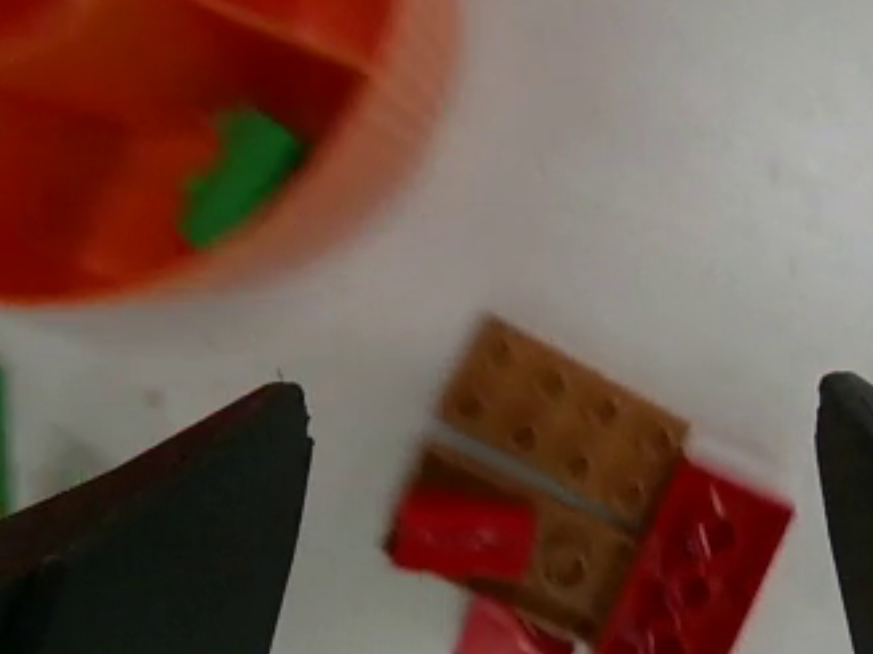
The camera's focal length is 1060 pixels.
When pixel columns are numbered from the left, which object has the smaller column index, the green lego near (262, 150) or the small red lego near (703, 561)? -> The green lego.
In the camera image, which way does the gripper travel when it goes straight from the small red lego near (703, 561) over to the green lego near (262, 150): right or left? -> Left.
